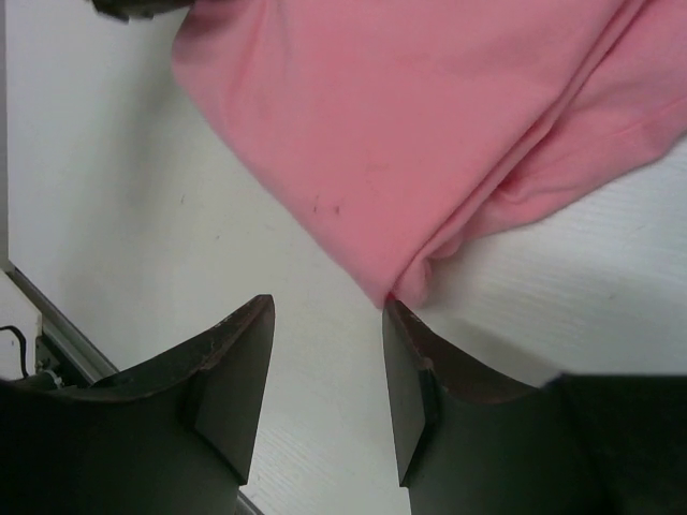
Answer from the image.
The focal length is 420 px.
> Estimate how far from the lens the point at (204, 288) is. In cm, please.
It's about 33.9 cm away.
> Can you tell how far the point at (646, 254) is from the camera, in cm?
Looks like 15.8 cm.
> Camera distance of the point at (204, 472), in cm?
It's about 8.1 cm away.
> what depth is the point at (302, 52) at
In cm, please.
Roughly 23.1 cm from the viewpoint.
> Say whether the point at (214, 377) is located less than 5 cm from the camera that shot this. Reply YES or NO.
NO
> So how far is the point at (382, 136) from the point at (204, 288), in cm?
20.5 cm
